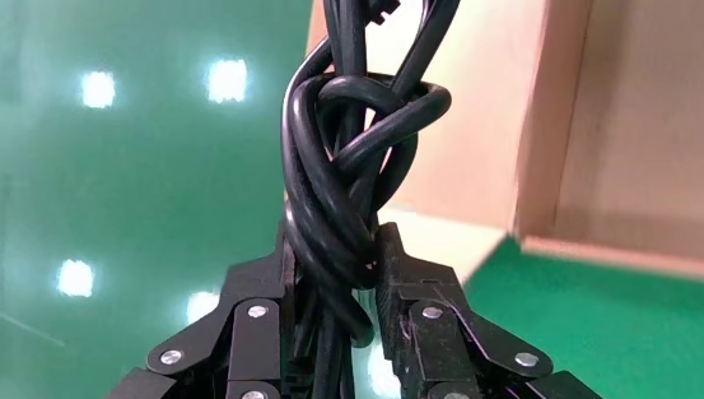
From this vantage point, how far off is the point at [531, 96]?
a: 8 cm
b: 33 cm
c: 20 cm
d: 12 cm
b: 33 cm
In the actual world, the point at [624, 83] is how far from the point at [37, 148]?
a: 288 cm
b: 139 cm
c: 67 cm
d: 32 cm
c: 67 cm
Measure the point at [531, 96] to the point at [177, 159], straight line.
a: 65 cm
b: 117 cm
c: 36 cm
c: 36 cm
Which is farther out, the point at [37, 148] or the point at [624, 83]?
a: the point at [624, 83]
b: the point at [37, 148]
b: the point at [37, 148]
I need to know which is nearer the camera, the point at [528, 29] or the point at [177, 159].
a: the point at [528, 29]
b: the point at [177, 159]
a: the point at [528, 29]
